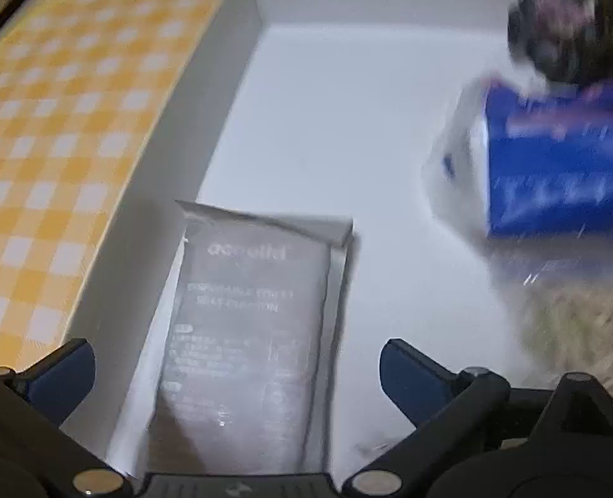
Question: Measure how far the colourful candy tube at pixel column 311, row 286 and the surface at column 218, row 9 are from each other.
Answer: No colourful candy tube in this image

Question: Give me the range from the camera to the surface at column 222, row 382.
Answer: 17.2 centimeters

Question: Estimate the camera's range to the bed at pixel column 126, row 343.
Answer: Not in the image

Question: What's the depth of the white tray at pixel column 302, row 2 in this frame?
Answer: 29.0 centimeters

